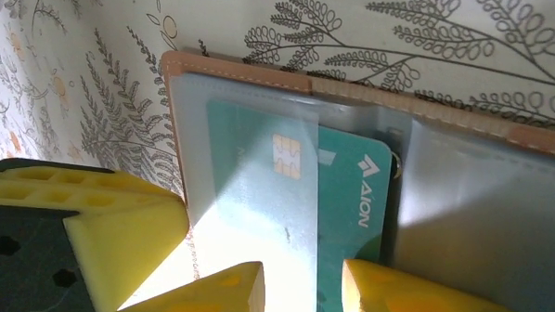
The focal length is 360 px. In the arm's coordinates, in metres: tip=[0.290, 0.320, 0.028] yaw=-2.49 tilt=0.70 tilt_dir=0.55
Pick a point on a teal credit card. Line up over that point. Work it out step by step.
Teal credit card: at (351, 196)
Where the gripper would land: (323, 260)
Gap right in the image ≈ 0.008 m
Gap up in the image ≈ 0.024 m
Image right, in the arm's axes = (cos(yaw), sin(yaw)) = (cos(-2.49), sin(-2.49)) = (-0.795, -0.606)
Image up, in the arm's axes = (-sin(yaw), cos(yaw)) = (0.606, -0.795)
Move = gap right × image right + gap up × image up = 0.008 × (-0.795, -0.606) + 0.024 × (0.606, -0.795) = (0.008, -0.024) m
Target = tip + move = (0.290, 0.320) + (0.008, -0.024) = (0.298, 0.296) m
Distance to move = √(0.008² + (-0.024)²) = 0.025 m
Lined up already (within 0.02 m)? 0.025 ≥ 0.02, so no
